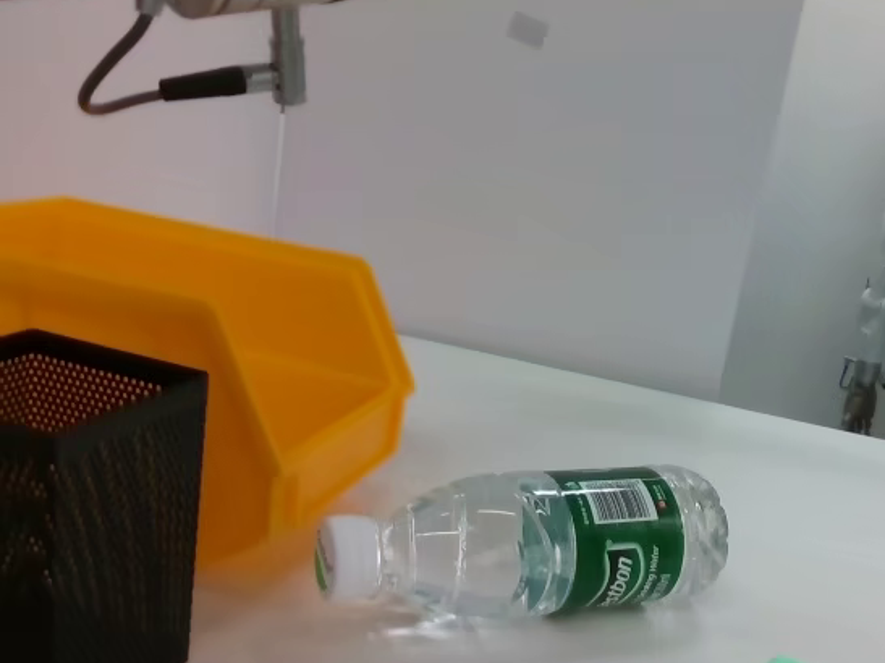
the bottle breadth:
2 in
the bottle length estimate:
7 in
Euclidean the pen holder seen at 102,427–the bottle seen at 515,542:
7 in
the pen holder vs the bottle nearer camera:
the pen holder
